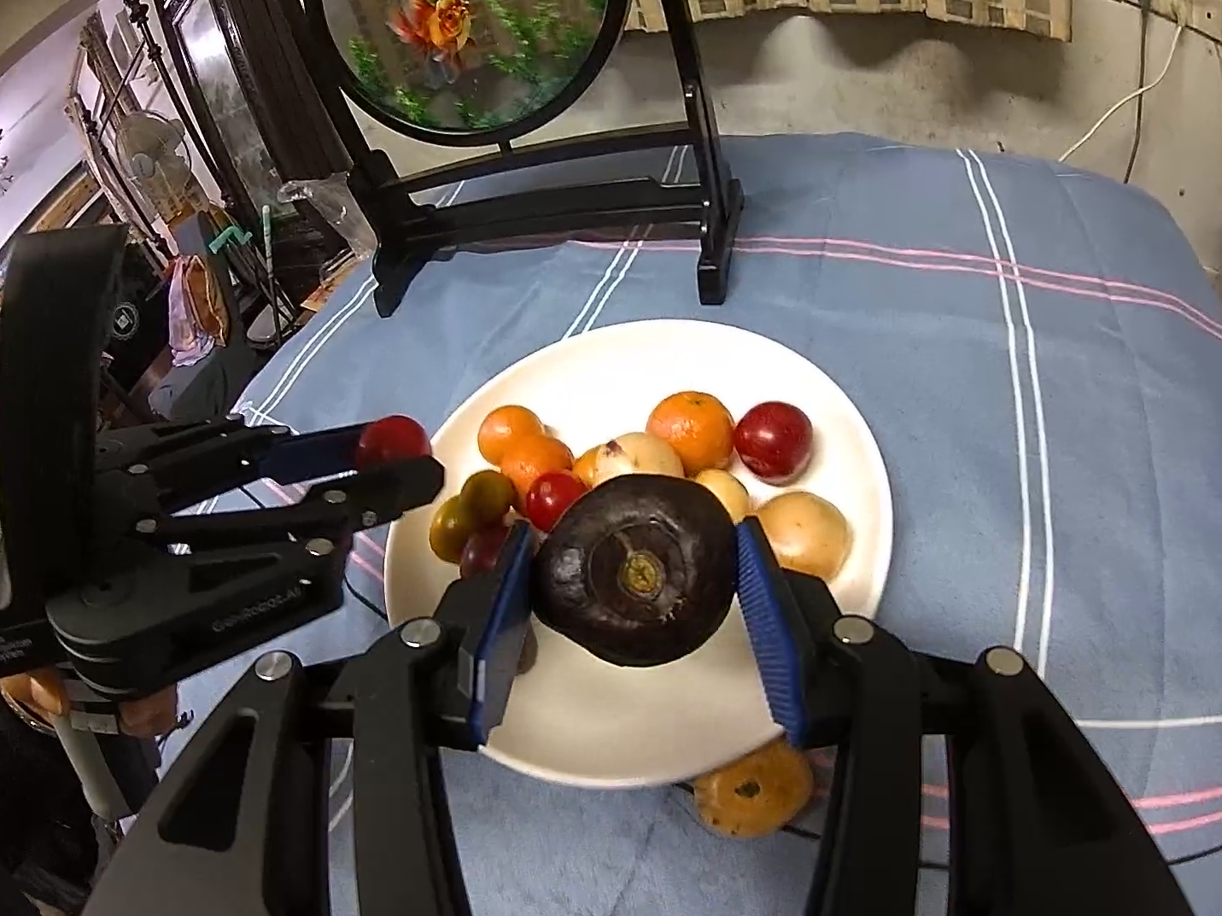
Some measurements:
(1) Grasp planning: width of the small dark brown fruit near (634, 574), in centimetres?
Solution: ~4.3cm
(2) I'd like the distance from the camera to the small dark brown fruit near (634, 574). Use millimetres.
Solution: ~109mm
